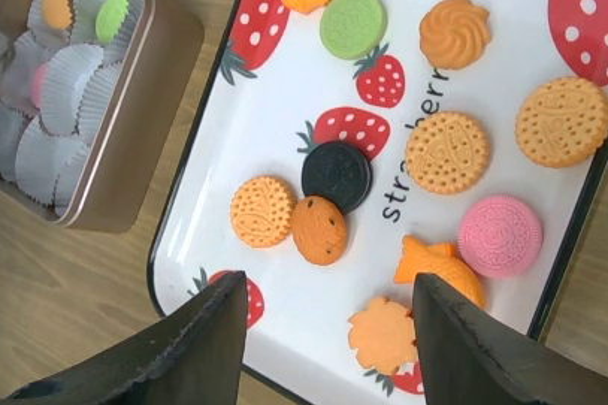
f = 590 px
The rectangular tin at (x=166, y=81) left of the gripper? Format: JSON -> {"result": true}
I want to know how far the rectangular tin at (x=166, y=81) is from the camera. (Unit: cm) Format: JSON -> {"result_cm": 42.6}
